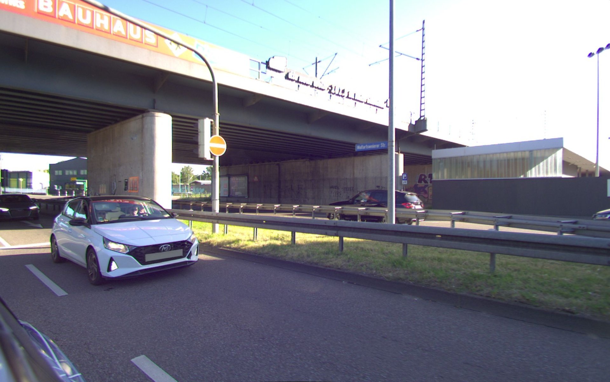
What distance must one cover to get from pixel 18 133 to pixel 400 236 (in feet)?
82.5

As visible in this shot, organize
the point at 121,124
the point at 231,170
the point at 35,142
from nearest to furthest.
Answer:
the point at 121,124, the point at 35,142, the point at 231,170

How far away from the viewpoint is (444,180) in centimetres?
2500

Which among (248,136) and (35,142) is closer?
(248,136)

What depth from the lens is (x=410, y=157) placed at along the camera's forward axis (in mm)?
33611

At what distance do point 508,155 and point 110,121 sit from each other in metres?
25.3

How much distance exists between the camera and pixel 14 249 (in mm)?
8695

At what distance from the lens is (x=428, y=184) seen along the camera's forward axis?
128 ft

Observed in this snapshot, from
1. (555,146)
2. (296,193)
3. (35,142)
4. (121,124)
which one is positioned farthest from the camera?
(296,193)

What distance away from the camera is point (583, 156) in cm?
2611

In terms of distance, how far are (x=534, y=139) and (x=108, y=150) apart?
26.2 meters

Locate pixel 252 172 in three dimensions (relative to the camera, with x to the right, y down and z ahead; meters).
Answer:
(-5.89, -2.04, 38.96)

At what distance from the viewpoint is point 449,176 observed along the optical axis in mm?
24793

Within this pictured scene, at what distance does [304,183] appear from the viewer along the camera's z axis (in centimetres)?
3355

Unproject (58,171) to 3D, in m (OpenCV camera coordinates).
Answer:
(-56.57, -4.20, 74.31)

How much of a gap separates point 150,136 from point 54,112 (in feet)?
19.2

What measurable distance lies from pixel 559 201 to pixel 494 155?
4.81 m

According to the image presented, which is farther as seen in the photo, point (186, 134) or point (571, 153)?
point (571, 153)

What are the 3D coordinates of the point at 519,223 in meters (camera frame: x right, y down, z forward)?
(4.96, 0.73, 7.15)

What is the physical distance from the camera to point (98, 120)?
54.4 ft

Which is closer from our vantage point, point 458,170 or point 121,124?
point 121,124

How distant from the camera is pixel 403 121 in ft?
84.2

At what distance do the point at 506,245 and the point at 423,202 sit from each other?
345 inches
